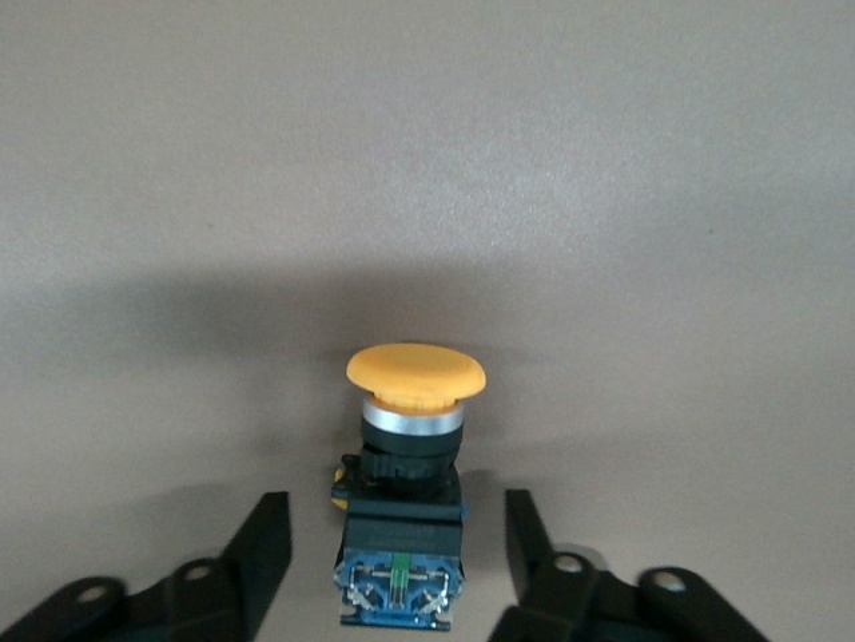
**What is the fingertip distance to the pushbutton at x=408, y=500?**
Approximately 2.5 centimeters.

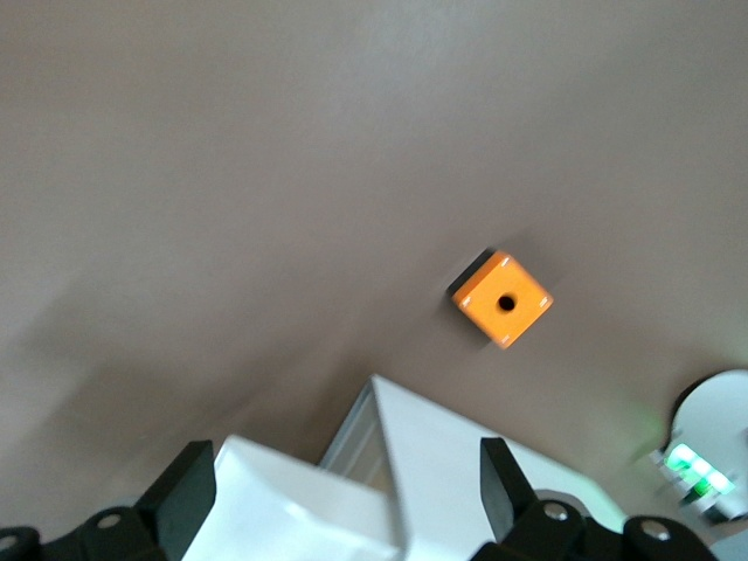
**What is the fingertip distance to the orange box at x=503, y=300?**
Approximately 36.8 centimeters.

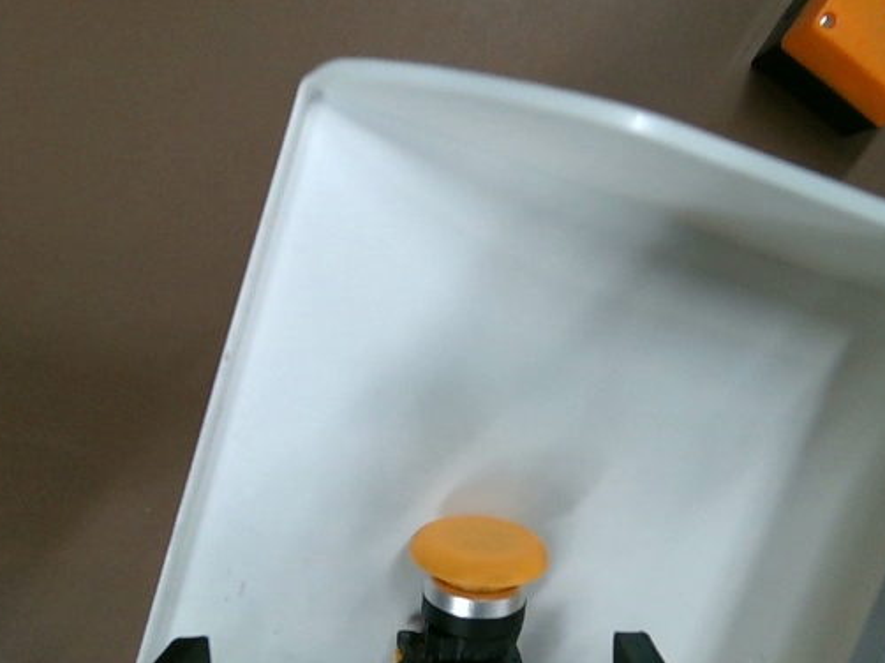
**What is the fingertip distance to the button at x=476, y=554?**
Approximately 2.9 centimeters.

